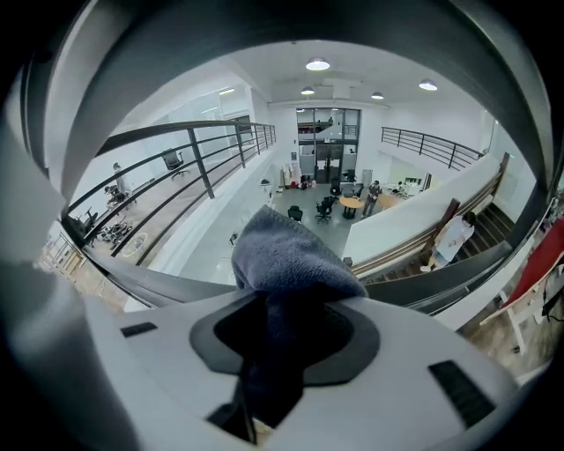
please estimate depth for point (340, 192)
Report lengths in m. 6.40 m
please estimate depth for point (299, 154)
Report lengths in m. 7.28 m
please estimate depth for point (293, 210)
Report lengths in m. 4.47 m
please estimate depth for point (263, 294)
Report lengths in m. 0.09 m
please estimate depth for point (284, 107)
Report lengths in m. 5.66 m
